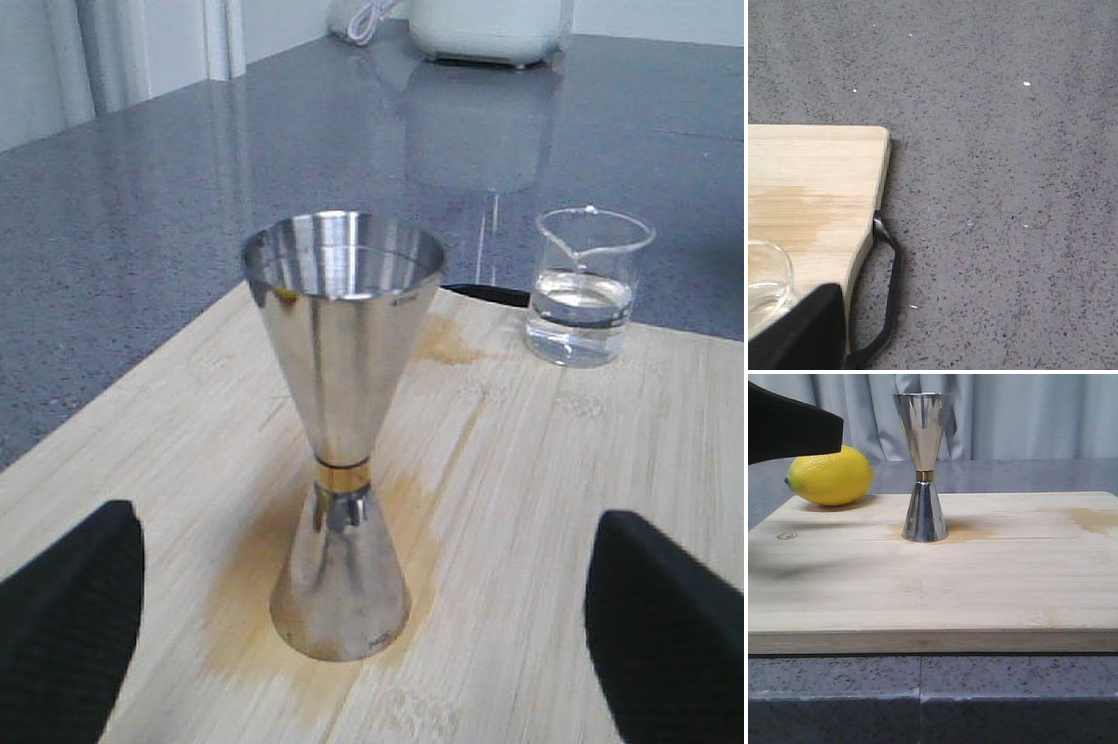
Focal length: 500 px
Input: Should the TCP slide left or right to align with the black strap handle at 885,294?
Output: left
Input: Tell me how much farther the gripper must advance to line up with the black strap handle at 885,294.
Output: 6.4 in
